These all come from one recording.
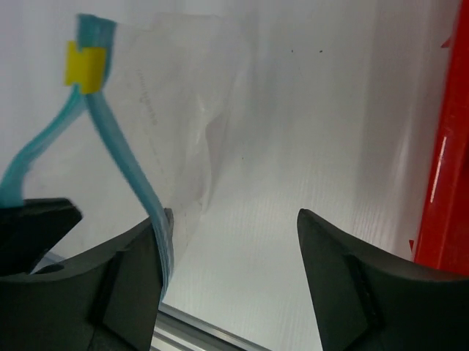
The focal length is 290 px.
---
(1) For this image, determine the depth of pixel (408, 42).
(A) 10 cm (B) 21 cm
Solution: (B) 21 cm
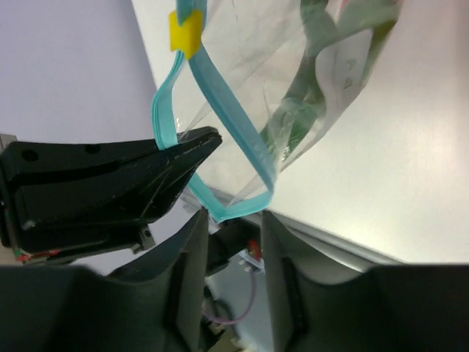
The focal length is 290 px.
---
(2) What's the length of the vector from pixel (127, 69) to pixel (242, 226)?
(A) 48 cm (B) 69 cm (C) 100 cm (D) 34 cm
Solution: (A) 48 cm
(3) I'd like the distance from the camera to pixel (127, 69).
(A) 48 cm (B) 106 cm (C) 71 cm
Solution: (C) 71 cm
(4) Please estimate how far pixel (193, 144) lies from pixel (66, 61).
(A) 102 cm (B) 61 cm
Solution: (B) 61 cm
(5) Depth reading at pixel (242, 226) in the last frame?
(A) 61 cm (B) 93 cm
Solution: (A) 61 cm
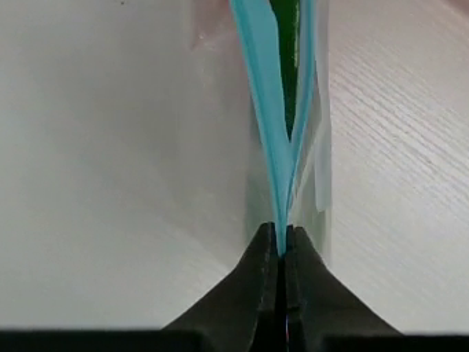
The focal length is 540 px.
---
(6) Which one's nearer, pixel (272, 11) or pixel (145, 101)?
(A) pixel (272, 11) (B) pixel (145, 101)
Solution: (A) pixel (272, 11)
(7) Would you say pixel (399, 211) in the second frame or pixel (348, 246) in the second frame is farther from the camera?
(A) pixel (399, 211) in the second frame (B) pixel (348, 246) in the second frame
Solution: (B) pixel (348, 246) in the second frame
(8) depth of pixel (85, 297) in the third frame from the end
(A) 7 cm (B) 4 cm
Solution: (A) 7 cm
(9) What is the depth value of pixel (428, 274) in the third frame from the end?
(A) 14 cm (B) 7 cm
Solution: (B) 7 cm
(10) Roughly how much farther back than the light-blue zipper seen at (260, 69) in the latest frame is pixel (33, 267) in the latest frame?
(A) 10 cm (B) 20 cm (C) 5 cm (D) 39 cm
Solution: (B) 20 cm
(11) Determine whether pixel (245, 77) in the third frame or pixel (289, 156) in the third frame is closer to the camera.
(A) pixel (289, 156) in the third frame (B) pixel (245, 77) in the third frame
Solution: (A) pixel (289, 156) in the third frame
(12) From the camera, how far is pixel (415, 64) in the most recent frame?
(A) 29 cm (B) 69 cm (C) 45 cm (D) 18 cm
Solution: (A) 29 cm
